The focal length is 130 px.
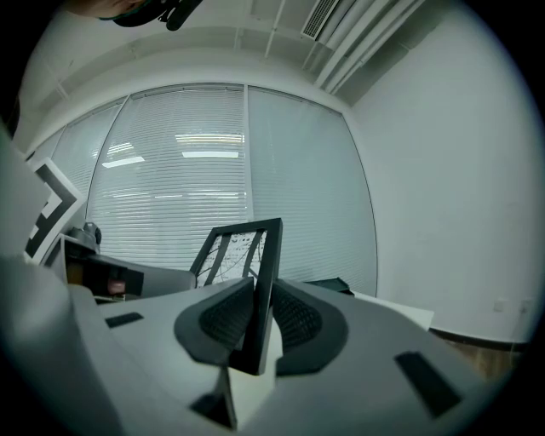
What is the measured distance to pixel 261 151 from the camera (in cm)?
73.5

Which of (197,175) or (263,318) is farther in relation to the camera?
(197,175)

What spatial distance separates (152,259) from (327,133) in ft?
4.94

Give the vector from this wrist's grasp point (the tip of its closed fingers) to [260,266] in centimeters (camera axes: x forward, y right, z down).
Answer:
(1.7, -0.2, -0.3)

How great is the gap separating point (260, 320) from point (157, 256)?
0.68 m

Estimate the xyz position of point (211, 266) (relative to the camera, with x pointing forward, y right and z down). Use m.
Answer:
(0.139, -0.067, 0.058)

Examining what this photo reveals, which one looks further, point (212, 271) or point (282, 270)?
point (282, 270)

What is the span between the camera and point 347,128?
1074 mm

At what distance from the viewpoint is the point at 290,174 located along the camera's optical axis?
2.505 feet

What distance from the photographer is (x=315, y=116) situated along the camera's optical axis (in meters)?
0.95

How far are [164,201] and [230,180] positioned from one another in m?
0.36

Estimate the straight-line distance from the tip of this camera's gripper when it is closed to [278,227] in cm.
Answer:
6.0

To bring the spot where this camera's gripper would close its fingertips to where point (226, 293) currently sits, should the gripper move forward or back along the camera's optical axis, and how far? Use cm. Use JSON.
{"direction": "back", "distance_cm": 2.7}

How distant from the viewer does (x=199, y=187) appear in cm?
60.8

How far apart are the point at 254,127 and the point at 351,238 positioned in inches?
40.30

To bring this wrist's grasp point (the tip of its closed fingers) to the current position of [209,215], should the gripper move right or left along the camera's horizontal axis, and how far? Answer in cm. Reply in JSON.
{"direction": "left", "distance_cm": 28.9}

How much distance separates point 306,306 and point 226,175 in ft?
2.29

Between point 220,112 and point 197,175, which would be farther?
point 220,112

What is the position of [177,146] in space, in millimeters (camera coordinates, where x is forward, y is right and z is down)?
(598, -529, -416)

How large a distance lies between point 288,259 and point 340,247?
1.283ft

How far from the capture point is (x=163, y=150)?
22.44 inches

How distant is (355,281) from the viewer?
2.587ft

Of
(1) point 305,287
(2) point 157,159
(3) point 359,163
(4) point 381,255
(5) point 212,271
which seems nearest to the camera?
(1) point 305,287

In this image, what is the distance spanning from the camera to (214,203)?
0.62 m

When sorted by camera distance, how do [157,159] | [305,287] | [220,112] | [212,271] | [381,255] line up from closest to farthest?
[305,287]
[212,271]
[157,159]
[220,112]
[381,255]

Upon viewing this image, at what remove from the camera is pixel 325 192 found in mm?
819

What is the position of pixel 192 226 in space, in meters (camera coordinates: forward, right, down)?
(0.572, -0.373, 0.046)
